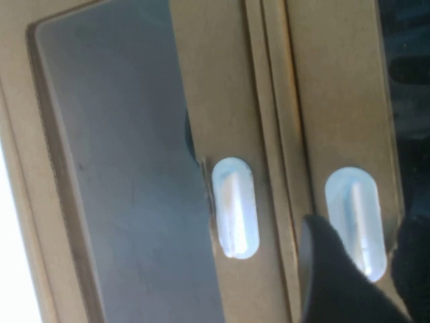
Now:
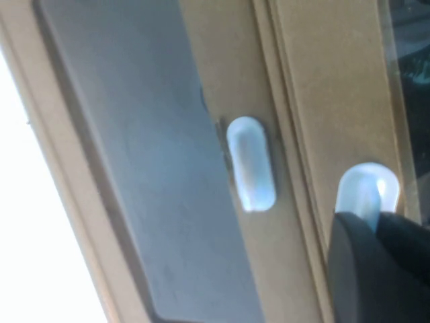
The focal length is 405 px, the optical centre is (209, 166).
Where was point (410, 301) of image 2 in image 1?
on the gripper
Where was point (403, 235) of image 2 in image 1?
on the gripper
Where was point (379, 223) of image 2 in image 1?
on the gripper
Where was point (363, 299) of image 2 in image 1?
on the gripper
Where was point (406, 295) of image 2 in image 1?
on the gripper
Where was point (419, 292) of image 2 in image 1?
on the gripper
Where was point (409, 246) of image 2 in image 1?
on the gripper
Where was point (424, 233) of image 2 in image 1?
on the gripper
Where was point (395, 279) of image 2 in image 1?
on the gripper
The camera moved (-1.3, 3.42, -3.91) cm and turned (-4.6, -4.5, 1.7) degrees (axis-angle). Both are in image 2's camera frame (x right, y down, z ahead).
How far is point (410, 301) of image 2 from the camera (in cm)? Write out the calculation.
Same point in image 1: it moves with the camera, so can't triangulate
Depth ≈ 4.5 cm
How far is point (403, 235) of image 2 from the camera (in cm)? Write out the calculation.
Same point in image 1: it moves with the camera, so can't triangulate
Depth ≈ 9.3 cm
